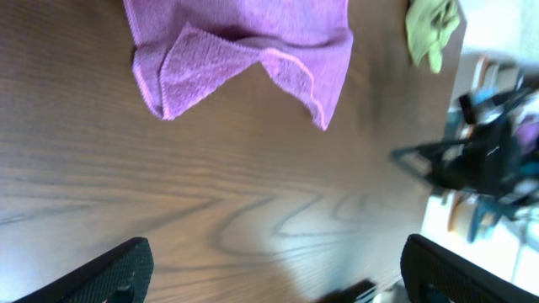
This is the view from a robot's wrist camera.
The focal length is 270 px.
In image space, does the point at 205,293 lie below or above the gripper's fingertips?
below
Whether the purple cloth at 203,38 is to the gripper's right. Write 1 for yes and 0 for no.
0
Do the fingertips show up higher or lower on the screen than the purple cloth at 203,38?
lower
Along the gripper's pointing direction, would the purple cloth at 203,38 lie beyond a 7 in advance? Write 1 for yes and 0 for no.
0
